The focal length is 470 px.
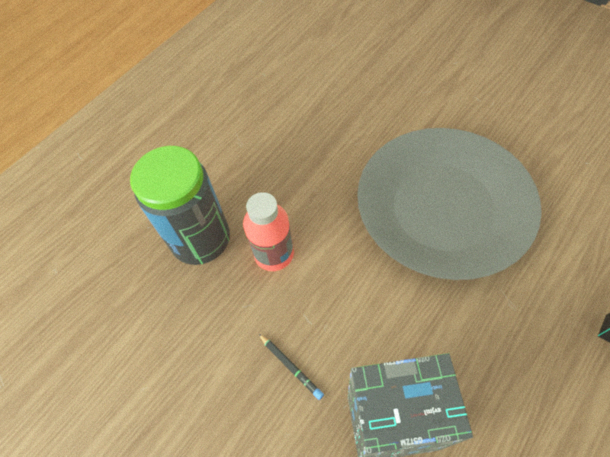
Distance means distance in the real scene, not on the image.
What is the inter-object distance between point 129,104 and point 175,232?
0.304 m

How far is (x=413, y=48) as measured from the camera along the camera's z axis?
0.711 metres

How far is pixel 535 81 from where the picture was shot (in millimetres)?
664

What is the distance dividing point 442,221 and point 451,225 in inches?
0.43

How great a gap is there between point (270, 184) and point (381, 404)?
0.334m

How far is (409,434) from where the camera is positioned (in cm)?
33.7

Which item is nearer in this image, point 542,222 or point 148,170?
point 148,170

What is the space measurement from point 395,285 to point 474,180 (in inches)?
6.81

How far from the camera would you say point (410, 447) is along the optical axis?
0.337 meters

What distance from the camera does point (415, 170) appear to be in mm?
598

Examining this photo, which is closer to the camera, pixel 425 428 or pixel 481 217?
pixel 425 428

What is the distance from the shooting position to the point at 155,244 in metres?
0.573

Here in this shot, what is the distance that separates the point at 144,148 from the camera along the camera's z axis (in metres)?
0.646

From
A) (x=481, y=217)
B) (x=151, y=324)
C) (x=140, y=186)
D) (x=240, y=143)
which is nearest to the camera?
(x=140, y=186)

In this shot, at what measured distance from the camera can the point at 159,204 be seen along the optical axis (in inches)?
17.29

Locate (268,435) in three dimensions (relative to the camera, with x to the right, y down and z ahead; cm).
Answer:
(-3.6, 20.2, 46.3)

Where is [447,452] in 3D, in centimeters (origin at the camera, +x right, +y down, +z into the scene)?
(13.4, 21.2, 44.6)
